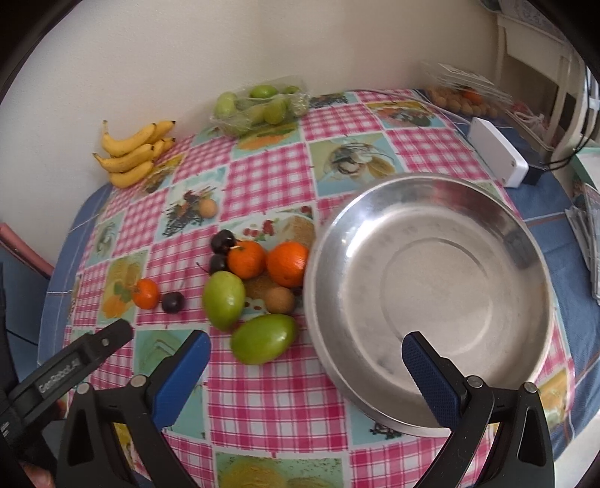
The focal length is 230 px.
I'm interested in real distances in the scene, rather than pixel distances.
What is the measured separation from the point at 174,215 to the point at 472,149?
47.4 cm

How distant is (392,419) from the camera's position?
0.117 m

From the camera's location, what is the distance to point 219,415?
166 mm

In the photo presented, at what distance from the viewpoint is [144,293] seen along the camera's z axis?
0.217 m

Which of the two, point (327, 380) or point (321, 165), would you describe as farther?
point (321, 165)

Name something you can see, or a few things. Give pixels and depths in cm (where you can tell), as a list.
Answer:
- white box (497, 152)
- empty steel bowl (431, 285): 18.6 cm
- brown kiwi-like fruit (280, 299): 18.9 cm

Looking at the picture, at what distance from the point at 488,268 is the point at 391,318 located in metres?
0.118

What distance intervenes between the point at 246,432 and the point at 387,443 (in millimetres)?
117

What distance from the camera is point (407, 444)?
0.413 feet

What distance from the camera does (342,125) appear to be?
0.320 meters

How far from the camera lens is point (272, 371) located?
18.1cm

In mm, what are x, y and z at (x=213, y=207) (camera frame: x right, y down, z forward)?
(-116, -72, 272)

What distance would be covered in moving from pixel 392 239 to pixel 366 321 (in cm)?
8.5

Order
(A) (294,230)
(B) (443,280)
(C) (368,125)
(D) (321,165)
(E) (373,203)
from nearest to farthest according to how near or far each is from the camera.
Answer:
(B) (443,280), (E) (373,203), (A) (294,230), (D) (321,165), (C) (368,125)

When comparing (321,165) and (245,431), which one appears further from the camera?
(321,165)

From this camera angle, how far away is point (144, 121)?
0.377 meters

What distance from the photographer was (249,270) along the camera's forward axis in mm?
207

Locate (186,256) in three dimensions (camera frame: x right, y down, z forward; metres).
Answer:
(-0.148, -0.009, 0.262)
